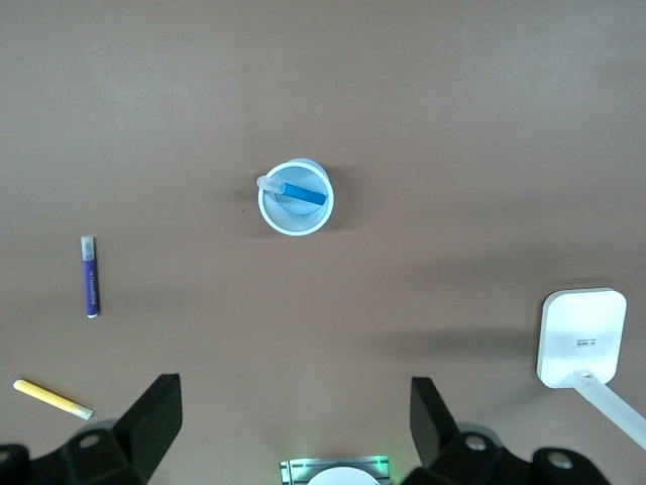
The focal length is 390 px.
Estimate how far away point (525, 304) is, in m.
0.607
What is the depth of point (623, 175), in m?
0.549
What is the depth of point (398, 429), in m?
0.677
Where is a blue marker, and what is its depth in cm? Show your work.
Pixel: (86, 241)
Edges: (87, 235), (94, 316)
Apparent size = √((94 − 87)² + (316 − 235)²) = 81 px
True size ≈ 12.9 cm
Depth = focal length × true size ÷ apparent size = 390 × 12.9 ÷ 81 = 62.1 cm
